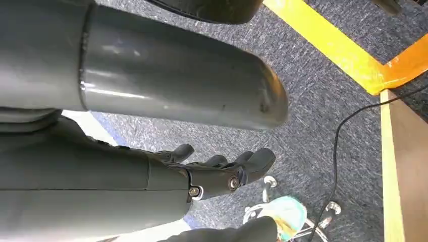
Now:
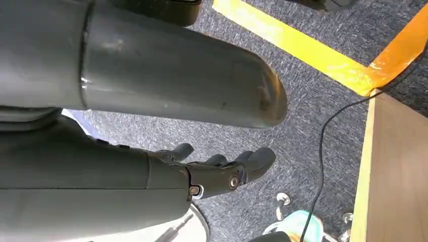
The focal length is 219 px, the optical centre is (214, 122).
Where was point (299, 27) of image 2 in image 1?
[320, 10]
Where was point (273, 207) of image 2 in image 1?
[259, 188]
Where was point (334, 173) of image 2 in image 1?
[325, 164]
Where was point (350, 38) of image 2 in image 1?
[373, 31]
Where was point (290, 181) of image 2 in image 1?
[280, 166]
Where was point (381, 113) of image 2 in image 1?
[396, 121]
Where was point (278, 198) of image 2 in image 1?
[265, 181]
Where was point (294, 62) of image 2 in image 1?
[307, 48]
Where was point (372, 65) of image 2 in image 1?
[389, 64]
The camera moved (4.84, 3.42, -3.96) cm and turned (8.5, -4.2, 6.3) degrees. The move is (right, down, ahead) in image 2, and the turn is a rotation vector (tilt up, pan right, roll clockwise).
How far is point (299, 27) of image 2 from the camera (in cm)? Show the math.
Same point in image 1: (320, 10)
Lens distortion: small
Corrected for the turn = (320, 10) rotated by (-8.5, 4.2, -6.3) degrees = (322, 34)
Disparity in x = 322 − 299 = 23 px
Pixels from centre = 322 − 214 = 108 px
Depth = (focal length × move right − pixels from centre × move ahead) / disparity = (219 × 4.84 − 108 × (-3.96)) / 23 = (1059.96 − (-427.68)) / 23 = 1487.64 / 23 = 64.7 cm
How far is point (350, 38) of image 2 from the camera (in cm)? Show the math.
Same point in image 1: (373, 31)
Lens distortion: small
Corrected for the turn = (373, 31) rotated by (-8.5, 4.2, -6.3) degrees = (380, 46)
Disparity in x = 380 − 350 = 30 px
Pixels from centre = 380 − 214 = 166 px
Depth = (focal length × move right − pixels from centre × move ahead) / disparity = (219 × 4.84 − 166 × (-3.96)) / 30 = (1059.96 − (-657.36)) / 30 = 1717.32 / 30 = 57.2 cm
